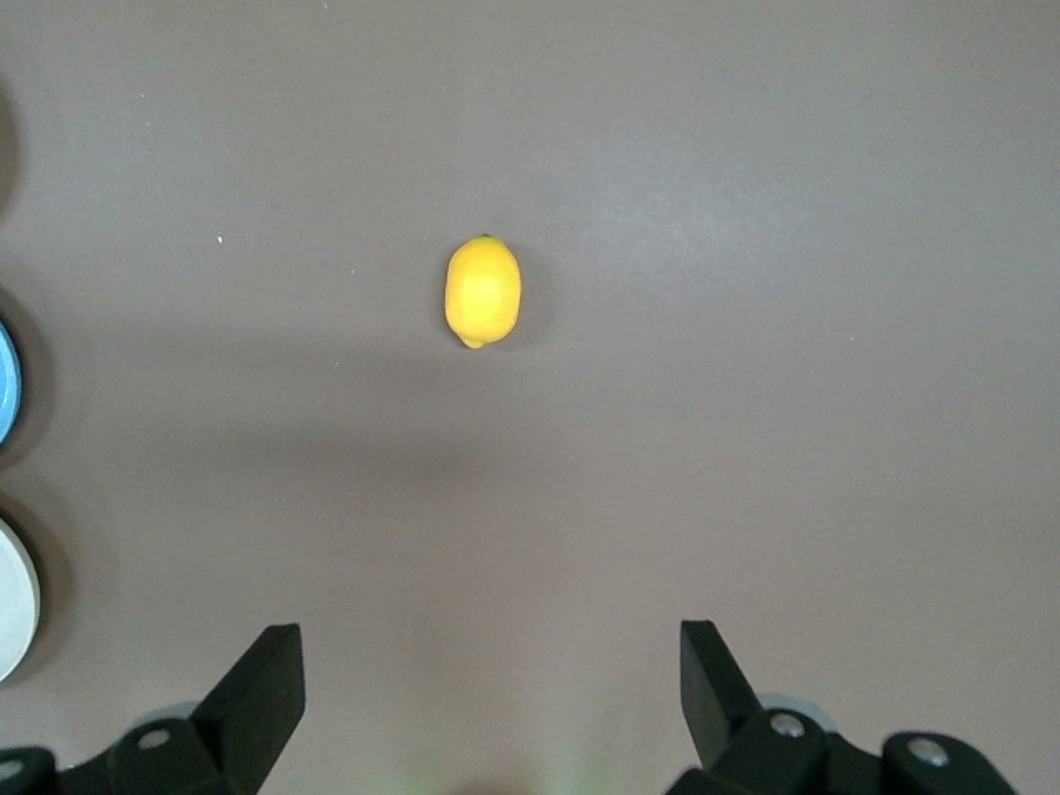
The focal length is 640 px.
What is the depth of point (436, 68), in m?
0.52
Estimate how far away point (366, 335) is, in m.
0.57
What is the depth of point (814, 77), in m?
0.52
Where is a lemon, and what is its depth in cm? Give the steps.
Location: (484, 282)
Endpoints: (483, 236), (483, 343)
Size in the image = 343 - 236 = 107 px
Actual size ≈ 8.5 cm
Depth = focal length · actual size / size in the image = 640 · 8.5 / 107 = 50.8 cm
